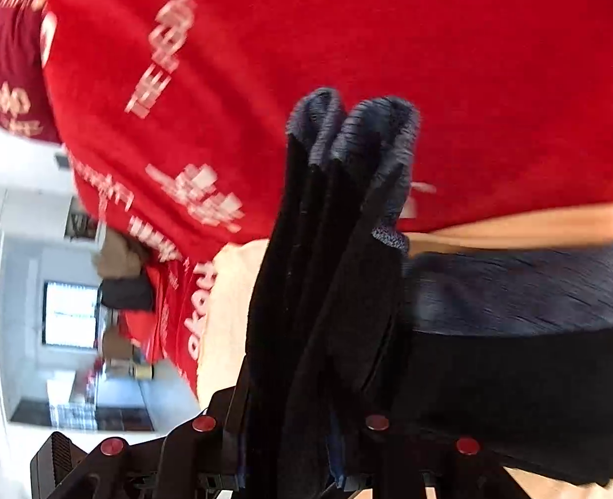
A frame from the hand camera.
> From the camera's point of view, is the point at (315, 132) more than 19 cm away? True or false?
false
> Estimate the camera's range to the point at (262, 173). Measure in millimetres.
374
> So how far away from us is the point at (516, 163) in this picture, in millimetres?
166
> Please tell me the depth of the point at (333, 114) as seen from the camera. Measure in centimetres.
10.5
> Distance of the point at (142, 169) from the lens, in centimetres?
49.5
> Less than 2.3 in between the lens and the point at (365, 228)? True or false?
false
